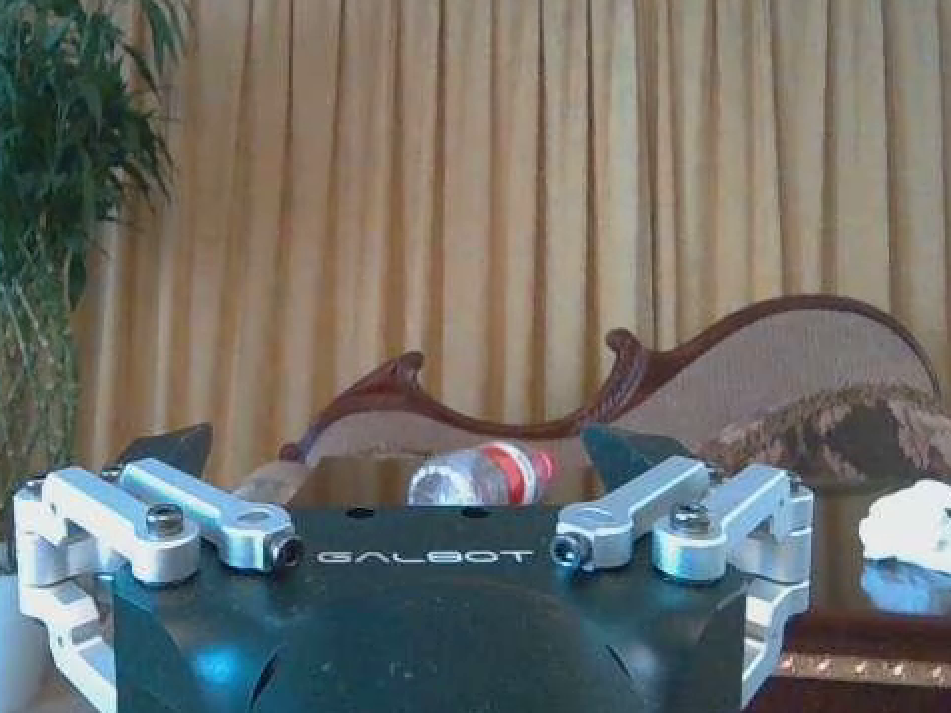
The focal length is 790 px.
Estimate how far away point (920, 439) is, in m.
1.71
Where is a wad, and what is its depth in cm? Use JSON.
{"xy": [920, 526], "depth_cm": 56.8}
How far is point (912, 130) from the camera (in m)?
2.59
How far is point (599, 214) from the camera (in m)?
2.59
